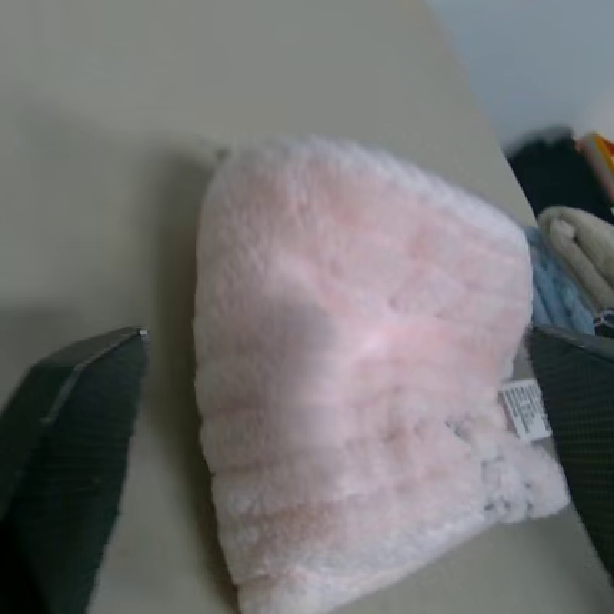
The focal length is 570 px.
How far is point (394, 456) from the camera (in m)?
0.143
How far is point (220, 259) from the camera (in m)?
0.136
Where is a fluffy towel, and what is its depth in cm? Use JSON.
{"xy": [364, 294], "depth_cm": 15.0}
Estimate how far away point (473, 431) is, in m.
0.184
